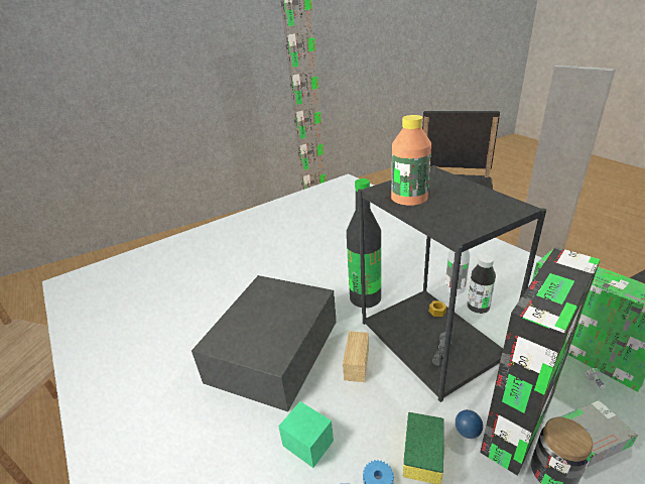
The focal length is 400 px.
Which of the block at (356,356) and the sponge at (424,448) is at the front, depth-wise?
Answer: the sponge
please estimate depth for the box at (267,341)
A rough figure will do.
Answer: 73 cm
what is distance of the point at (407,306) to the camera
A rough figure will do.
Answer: 90 cm
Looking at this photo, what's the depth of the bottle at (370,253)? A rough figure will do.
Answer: 85 cm
